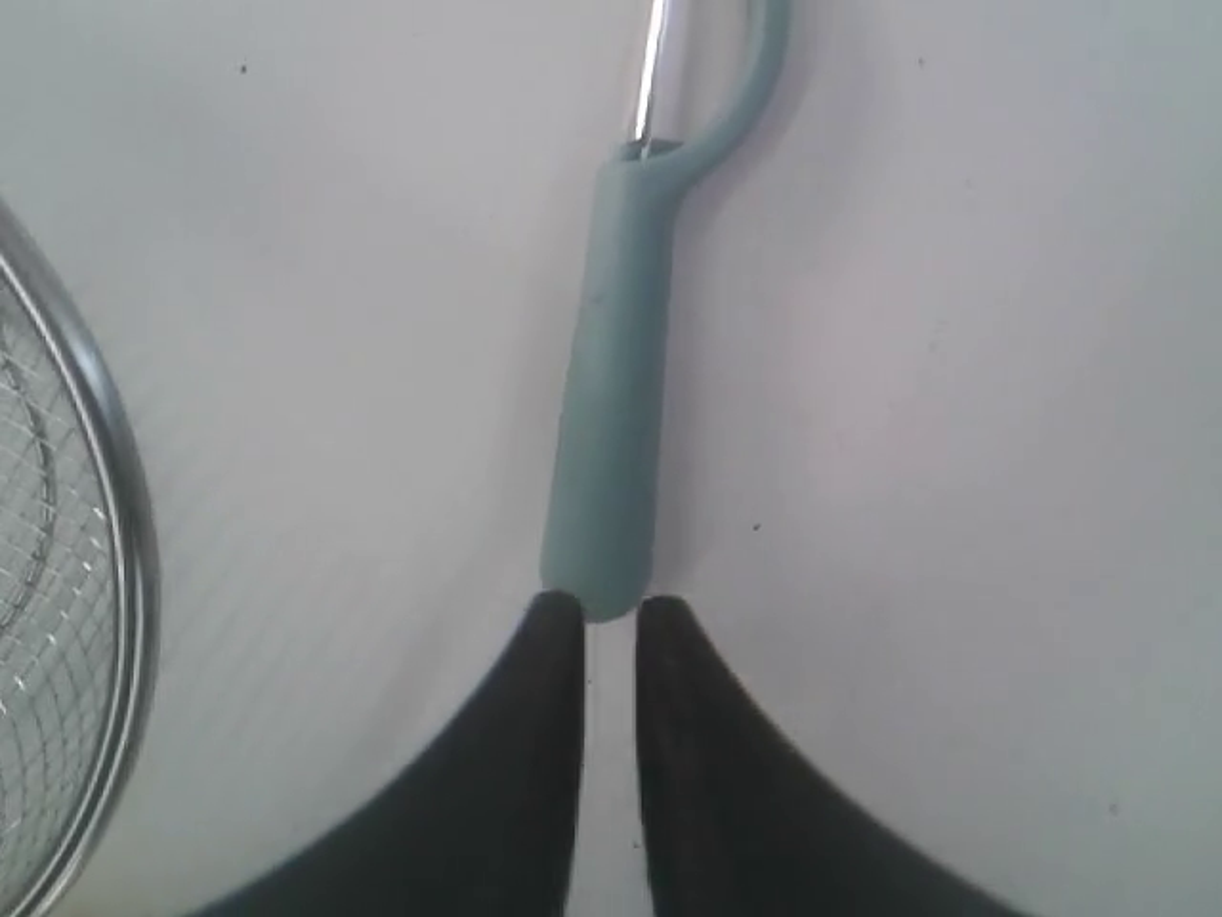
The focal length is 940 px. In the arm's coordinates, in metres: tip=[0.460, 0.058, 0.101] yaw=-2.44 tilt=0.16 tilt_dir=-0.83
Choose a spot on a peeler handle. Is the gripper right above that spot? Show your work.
Peeler handle: pixel (613, 423)
Spot straight below the gripper: (604, 497)
Gap right in the image ~ 0.002 m
Gap up in the image ~ 0.016 m
Image right, in the arm's axes = (cos(yaw), sin(yaw)) = (cos(-2.44), sin(-2.44)) = (-0.764, -0.645)
Image up, in the arm's axes = (-sin(yaw), cos(yaw)) = (0.645, -0.764)
Move = gap right * image right + gap up * image up = 0.002 * (-0.764, -0.645) + 0.016 * (0.645, -0.764) = (0.009, -0.014) m
Goal = tip + move = (0.460, 0.058) + (0.009, -0.014) = (0.469, 0.044) m
Distance to move = sqrt(0.009**2 + (-0.014)**2) = 0.017 m
Lined up (within 0.02 m)? 0.017 < 0.02, so yes
